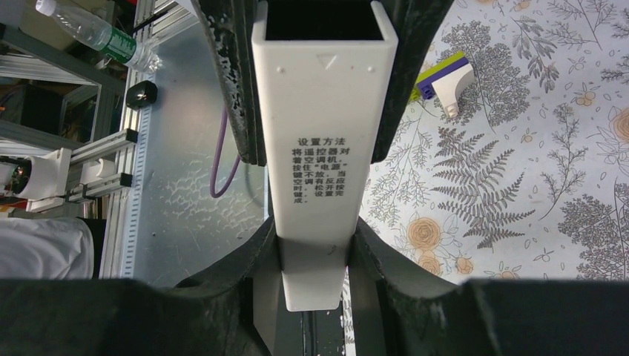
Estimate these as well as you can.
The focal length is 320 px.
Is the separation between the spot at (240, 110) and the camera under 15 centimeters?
Yes.
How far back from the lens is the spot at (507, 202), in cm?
35.7
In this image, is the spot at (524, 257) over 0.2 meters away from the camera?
Yes.
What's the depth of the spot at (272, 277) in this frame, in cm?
8.5
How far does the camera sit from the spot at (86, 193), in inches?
30.3
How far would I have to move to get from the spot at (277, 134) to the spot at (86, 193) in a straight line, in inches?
34.7
